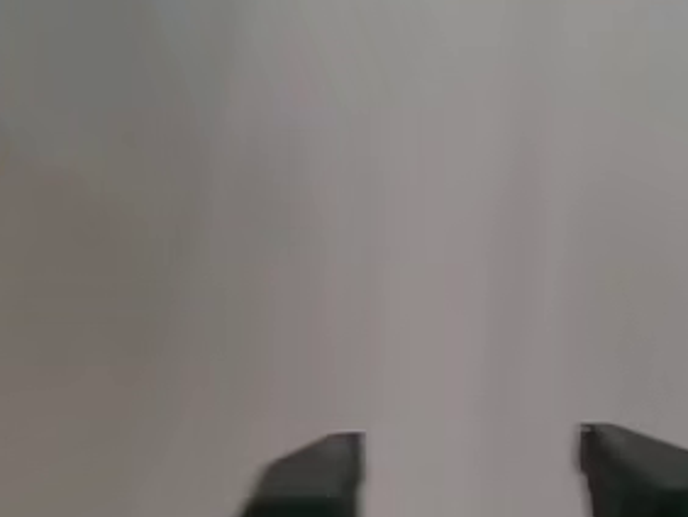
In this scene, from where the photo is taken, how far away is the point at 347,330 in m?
0.194

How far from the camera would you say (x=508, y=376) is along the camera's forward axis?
195 mm

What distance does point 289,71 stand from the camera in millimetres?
223

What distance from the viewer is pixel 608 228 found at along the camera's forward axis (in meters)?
0.221

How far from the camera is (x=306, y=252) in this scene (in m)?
0.202

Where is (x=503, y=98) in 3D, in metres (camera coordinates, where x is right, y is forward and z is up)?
(0.038, 0.232, 0.037)

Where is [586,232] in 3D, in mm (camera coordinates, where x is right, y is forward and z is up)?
(55, 219, 6)

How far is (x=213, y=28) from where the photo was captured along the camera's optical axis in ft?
0.732

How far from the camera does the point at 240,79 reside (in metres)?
0.219

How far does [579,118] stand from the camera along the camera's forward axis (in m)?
0.235

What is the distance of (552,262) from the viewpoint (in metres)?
0.213
